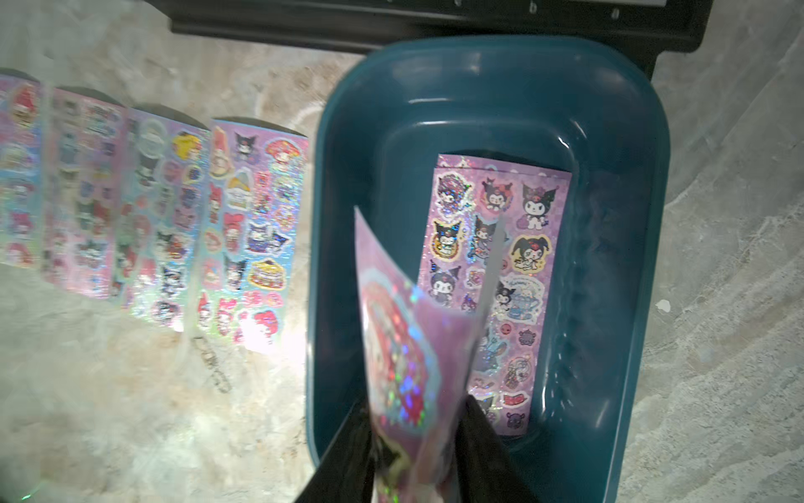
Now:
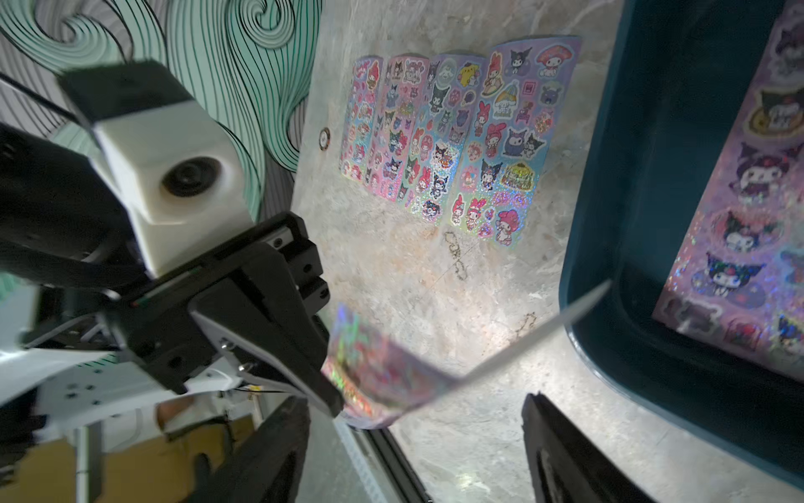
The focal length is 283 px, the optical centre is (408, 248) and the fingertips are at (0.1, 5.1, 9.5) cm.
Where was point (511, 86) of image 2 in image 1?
[242, 173]
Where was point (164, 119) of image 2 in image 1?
out of view
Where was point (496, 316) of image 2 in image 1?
[271, 426]
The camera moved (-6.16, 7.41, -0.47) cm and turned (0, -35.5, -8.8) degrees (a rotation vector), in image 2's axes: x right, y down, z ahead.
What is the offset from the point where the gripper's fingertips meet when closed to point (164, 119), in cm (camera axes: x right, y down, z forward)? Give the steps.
In image 1: out of view, so can't triangulate
Depth ≈ 10.4 cm
Right of the camera ≈ -9.0 cm
Down from the camera ≈ -4.4 cm
Offset = (right, down, depth) - fingertips = (-9.0, -4.4, 10.4) - (0.1, 5.1, 9.5) = (-9.1, -9.5, 0.9) cm
Between the fingers? no
